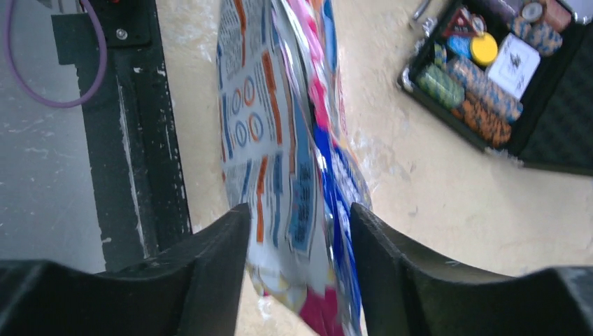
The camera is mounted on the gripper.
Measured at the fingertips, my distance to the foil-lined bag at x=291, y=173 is 59 mm.
